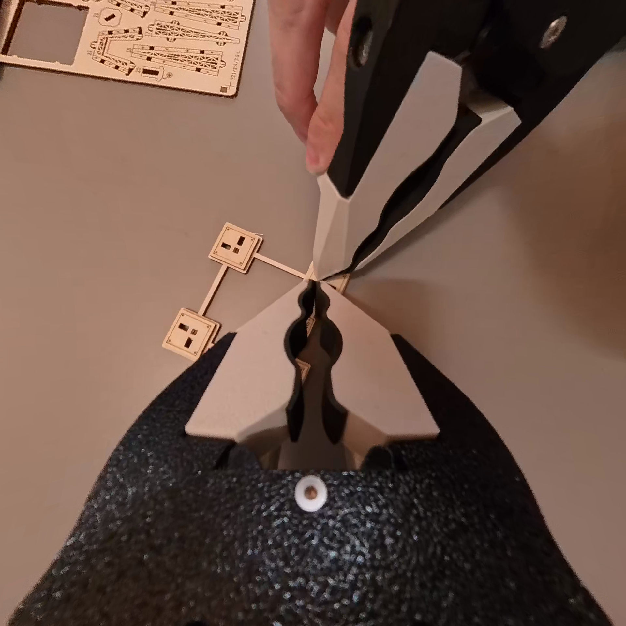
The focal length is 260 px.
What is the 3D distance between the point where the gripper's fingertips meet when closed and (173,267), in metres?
0.09

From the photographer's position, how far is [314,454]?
0.490 ft

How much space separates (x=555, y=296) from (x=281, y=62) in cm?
19.7

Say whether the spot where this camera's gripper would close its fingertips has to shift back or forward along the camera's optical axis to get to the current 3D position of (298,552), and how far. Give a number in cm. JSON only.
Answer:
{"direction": "back", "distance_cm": 11.0}

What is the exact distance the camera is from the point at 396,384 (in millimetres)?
78

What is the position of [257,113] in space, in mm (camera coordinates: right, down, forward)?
(-38, -135, 178)

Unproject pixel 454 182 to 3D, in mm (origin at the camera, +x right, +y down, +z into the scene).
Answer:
(59, -55, 110)

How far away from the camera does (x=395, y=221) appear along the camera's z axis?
0.12 metres

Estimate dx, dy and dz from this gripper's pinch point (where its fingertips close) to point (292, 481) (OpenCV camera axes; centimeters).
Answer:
(-0.4, 4.8, -10.1)

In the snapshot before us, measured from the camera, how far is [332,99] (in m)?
0.08

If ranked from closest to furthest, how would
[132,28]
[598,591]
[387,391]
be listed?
1. [387,391]
2. [598,591]
3. [132,28]

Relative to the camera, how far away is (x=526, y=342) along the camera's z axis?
162mm

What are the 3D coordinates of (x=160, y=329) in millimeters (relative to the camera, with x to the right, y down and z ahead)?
(-91, 10, 156)

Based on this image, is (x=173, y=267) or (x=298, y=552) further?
(x=173, y=267)

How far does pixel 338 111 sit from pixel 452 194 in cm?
6.4

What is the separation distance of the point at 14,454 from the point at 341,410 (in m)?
0.19

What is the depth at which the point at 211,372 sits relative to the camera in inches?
3.18

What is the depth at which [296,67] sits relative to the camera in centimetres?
8.8

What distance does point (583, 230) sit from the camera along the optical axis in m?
0.17

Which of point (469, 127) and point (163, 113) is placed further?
point (163, 113)

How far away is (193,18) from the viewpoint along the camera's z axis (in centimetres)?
18.4

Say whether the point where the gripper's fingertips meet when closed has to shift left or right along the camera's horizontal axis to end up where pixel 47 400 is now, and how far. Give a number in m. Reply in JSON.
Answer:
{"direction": "left", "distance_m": 0.150}

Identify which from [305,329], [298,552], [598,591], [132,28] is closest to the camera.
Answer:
[298,552]

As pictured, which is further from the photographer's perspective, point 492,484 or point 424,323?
point 424,323

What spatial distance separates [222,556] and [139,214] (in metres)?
0.19

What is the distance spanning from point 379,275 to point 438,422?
111 millimetres

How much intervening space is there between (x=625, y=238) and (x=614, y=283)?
3.3cm
